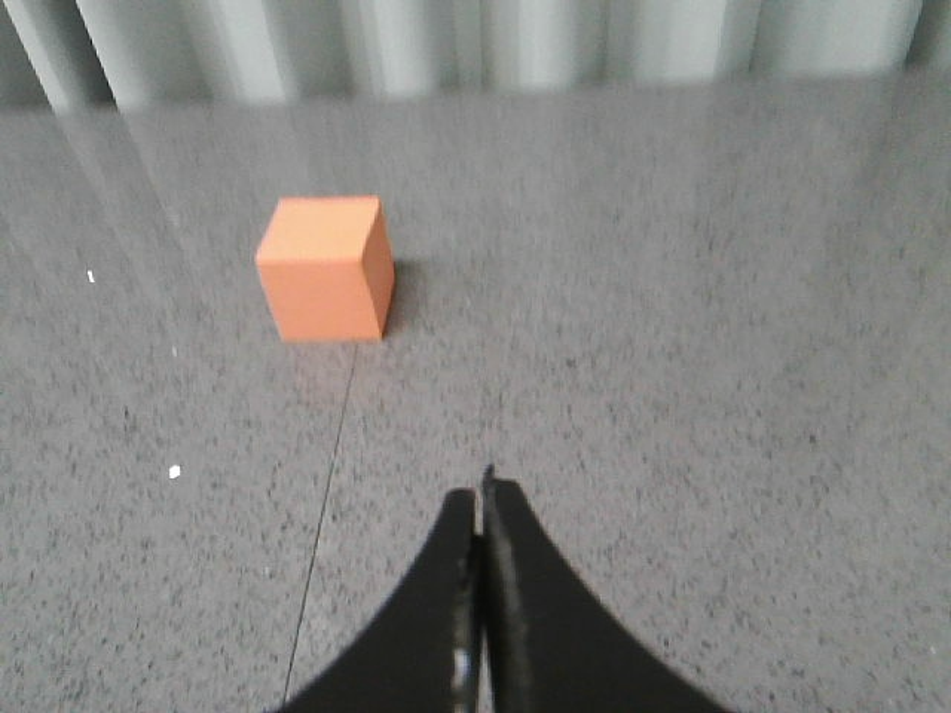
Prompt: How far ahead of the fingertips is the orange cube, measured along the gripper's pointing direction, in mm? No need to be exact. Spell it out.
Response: two hundred eighty-six millimetres

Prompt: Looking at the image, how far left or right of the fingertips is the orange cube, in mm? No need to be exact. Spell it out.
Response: eighty-four millimetres to the left

